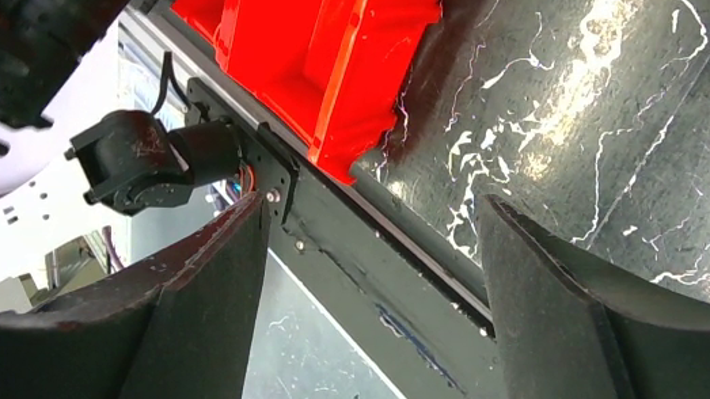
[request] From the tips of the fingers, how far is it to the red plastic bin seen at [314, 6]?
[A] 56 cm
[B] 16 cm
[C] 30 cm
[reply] C
